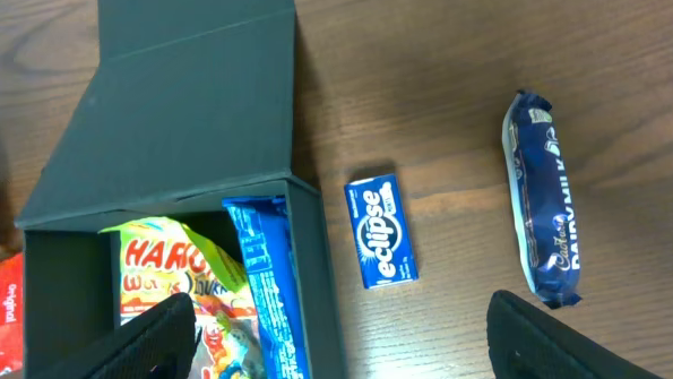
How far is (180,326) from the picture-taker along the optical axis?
8.8 centimetres

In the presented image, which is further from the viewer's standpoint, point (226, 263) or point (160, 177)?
point (226, 263)

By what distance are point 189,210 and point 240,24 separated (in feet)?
0.577

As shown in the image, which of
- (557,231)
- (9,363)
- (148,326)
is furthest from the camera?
(9,363)

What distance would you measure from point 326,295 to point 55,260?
0.202m

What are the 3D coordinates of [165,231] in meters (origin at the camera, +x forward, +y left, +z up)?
(0.288, 0.135, -0.033)

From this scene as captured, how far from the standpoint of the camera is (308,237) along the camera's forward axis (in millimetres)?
242

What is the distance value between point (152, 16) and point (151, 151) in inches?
6.82

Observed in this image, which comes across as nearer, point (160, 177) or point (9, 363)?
point (160, 177)

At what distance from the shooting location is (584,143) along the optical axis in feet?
0.869

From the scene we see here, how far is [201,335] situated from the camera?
10.64 inches

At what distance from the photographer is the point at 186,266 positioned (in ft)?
0.909

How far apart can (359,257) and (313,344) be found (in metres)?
0.070

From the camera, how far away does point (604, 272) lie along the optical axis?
25.1 centimetres

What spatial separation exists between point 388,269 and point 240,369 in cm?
12.7

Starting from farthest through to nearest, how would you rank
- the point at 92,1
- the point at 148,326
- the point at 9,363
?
1. the point at 92,1
2. the point at 9,363
3. the point at 148,326

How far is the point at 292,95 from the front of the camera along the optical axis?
0.256 meters

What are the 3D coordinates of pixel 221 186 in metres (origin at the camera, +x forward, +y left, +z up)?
(0.227, 0.071, 0.002)

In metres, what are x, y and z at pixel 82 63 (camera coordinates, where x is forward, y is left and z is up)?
(0.361, 0.253, 0.125)

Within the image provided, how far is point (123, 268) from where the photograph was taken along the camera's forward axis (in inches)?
11.79

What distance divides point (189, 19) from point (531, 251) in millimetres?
350

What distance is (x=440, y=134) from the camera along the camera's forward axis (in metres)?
0.285

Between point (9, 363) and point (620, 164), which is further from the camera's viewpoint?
point (9, 363)
